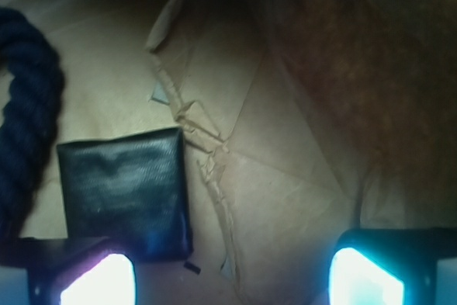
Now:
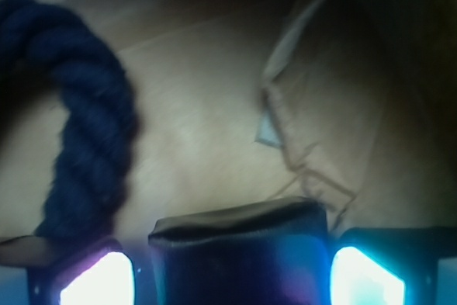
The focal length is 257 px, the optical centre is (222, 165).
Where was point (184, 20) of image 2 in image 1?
[100, 10]
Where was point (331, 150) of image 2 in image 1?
[208, 107]
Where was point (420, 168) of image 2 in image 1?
[283, 122]
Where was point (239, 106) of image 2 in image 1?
[139, 73]
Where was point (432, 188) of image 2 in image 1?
[293, 139]
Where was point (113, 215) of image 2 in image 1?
[43, 150]
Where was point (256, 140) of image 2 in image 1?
[151, 98]
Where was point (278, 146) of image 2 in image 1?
[167, 103]
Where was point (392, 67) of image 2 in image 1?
[263, 45]
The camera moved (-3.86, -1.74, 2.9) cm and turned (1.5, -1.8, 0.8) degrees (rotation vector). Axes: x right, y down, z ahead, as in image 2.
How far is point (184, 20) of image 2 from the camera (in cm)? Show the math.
In image 1: (100, 10)
Lens distortion: too large to triangulate
Estimated depth ≈ 8.2 cm
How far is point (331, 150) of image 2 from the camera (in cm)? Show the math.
In image 1: (208, 107)
Lens distortion: small
Corrected for the turn = (208, 107) rotated by (-1.5, 1.8, -0.8) degrees = (215, 114)
Shift in x = 215 − 331 = -116 px
Pixels from centre = 215 − 222 = -7 px
Depth = (focal length × move right − pixels from centre × move ahead) / shift = (257 × (-3.86) − (-7) × 2.9) / (-116) = (-992.02 − (-20.3)) / (-116) = -971.72 / (-116) = 8.4 cm
